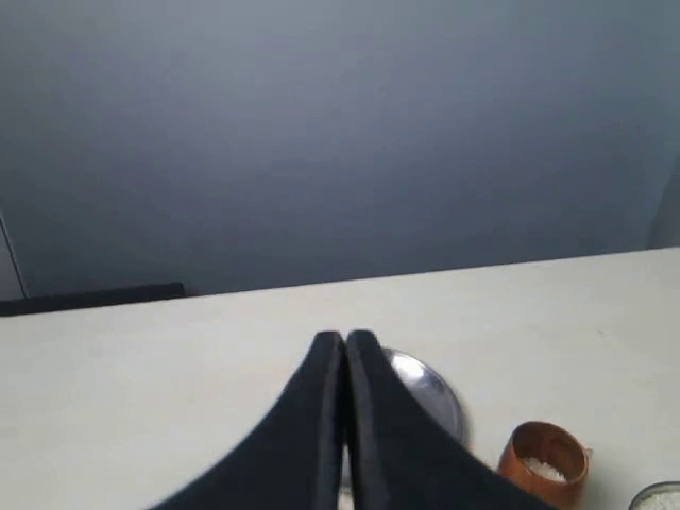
(1) Please report the distance between the lens and the cup near 545,458.
Solution: 0.52 m
(2) Quick one: point 338,305 nearer the lens than the desk near 128,381?
Solution: no
(3) Distance between the cup near 545,458 and the steel plate near 431,392 please
Solution: 0.14 m
